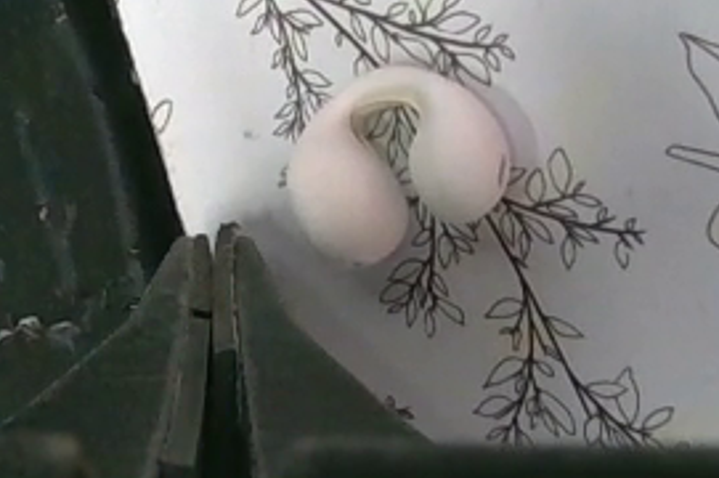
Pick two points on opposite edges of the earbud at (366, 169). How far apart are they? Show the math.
True span ≈ 2.8 cm
Opposite edges: (293, 201), (493, 116)
Span in the image = sqrt((493 - 293)^2 + (201 - 116)^2) = 217 px
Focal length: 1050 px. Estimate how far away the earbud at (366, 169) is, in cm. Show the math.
Depth = focal length * true span / span in the image = 1050 * 2.8 / 217 = 13.5 cm
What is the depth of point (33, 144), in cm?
18.6
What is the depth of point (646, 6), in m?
0.12
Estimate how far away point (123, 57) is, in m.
0.17
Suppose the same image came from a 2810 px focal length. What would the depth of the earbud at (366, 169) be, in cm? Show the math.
Depth = focal length * true span / span in the image = 2810 * 2.8 / 217 = 36.3 cm
